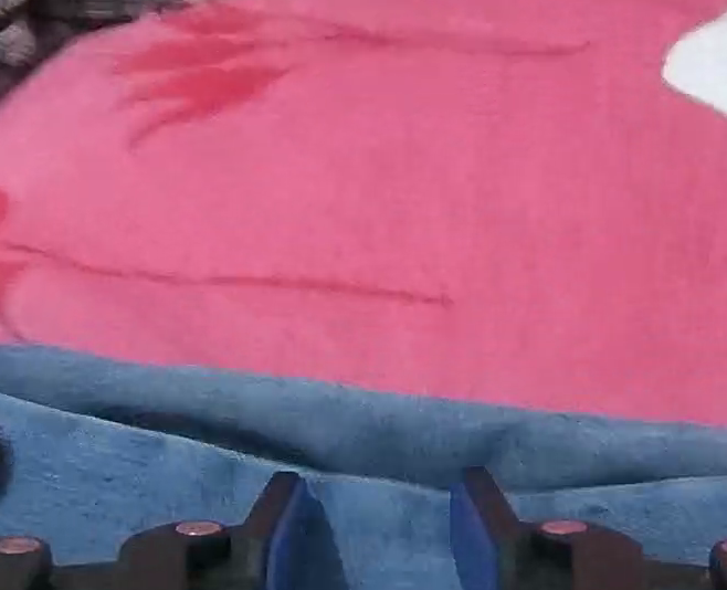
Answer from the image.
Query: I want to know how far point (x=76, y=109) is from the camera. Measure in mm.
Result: 365
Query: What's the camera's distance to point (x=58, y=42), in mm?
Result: 426
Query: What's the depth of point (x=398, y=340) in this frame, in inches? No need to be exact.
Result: 8
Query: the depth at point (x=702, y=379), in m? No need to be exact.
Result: 0.18
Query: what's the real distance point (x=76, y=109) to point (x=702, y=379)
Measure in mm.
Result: 301
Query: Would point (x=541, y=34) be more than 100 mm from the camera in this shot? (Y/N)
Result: Y
